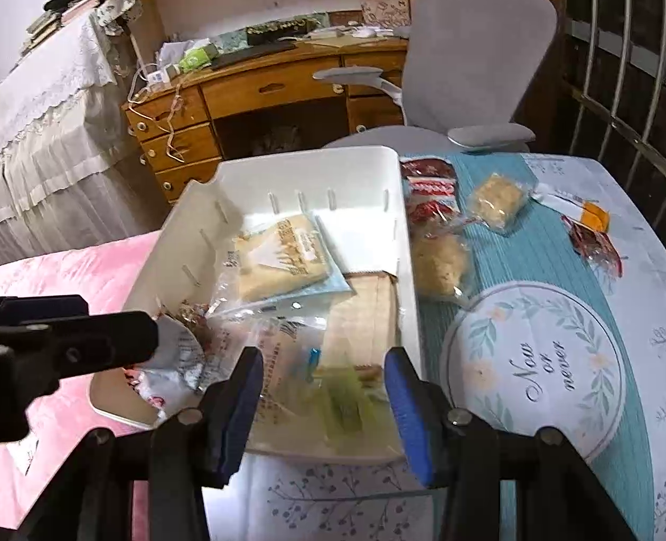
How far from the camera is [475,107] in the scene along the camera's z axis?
682 mm

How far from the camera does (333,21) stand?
116.9 centimetres

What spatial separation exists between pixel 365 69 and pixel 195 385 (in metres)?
0.98

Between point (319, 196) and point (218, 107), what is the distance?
858 millimetres

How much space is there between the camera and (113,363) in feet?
0.28

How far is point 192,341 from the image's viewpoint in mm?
242

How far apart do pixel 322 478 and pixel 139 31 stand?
5.284ft

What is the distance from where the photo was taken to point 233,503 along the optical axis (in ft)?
0.67

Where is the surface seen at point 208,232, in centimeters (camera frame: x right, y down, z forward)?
(-15.9, -4.9, 39.2)

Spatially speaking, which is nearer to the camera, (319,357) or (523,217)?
(319,357)

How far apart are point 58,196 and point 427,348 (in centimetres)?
161.1

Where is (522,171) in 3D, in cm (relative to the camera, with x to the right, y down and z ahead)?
(30.6, -15.9, 44.0)

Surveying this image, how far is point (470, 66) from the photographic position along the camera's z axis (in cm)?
64.9

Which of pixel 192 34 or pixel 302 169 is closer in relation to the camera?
pixel 302 169

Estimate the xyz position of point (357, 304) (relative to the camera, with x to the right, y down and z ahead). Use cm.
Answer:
(2.3, 3.1, 29.2)

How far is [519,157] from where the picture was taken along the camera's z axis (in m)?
0.47

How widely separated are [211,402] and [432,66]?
37.89 inches

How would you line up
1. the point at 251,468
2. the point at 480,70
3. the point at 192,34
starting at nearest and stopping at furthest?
1. the point at 251,468
2. the point at 480,70
3. the point at 192,34

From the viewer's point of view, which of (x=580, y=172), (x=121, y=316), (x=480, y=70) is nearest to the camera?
(x=121, y=316)

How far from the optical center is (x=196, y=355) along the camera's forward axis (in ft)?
0.80

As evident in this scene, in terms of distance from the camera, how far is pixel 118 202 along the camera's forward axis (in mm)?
1138

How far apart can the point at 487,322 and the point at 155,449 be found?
295 mm

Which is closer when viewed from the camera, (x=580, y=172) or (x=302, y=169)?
(x=302, y=169)
